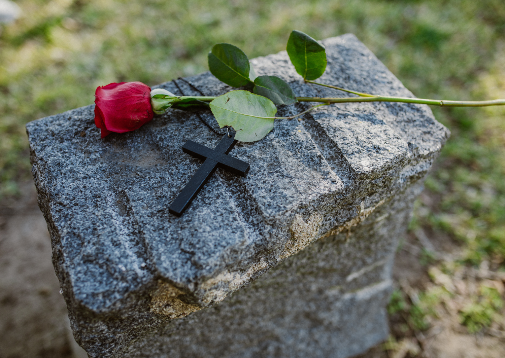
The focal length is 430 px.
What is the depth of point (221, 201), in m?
0.305
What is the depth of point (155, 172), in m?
0.323
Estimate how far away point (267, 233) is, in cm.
29.9
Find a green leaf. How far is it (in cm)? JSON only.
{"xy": [245, 114], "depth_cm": 31.8}
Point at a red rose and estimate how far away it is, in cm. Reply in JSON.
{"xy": [122, 107], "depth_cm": 32.0}
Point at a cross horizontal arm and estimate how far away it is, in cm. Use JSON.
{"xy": [216, 157], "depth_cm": 31.7}
